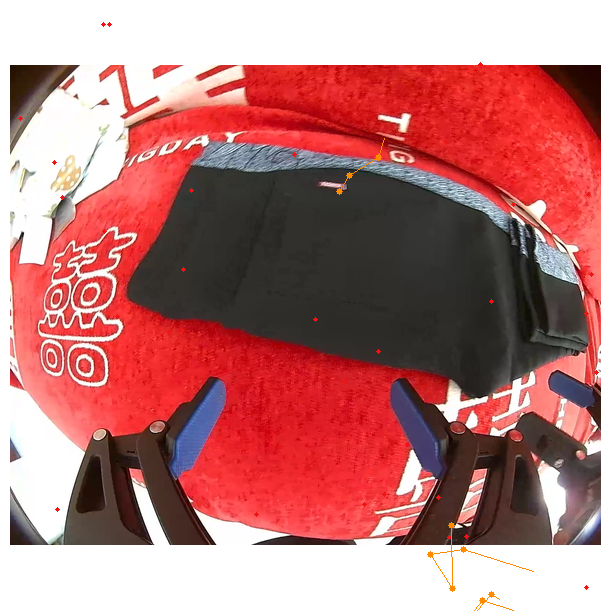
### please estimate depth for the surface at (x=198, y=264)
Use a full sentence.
Measured from the camera, the surface at (x=198, y=264) is 16.0 centimeters away.

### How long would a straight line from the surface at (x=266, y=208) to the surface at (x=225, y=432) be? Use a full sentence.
The surface at (x=225, y=432) lies at a distance from the surface at (x=266, y=208) of about 18.9 centimeters.

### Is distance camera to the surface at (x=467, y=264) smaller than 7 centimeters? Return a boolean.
False

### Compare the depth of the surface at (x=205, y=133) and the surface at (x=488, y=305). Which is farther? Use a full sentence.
Between the surface at (x=488, y=305) and the surface at (x=205, y=133), the one that lies farther from the camera is the surface at (x=205, y=133).

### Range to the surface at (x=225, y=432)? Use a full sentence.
Measured from the camera, the surface at (x=225, y=432) is 16.2 centimeters away.

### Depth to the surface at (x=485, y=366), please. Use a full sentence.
From where the picture was taken, the surface at (x=485, y=366) is about 13.9 centimeters away.

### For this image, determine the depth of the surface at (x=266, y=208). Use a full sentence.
In camera coordinates, the surface at (x=266, y=208) has a depth of 17.2 centimeters.

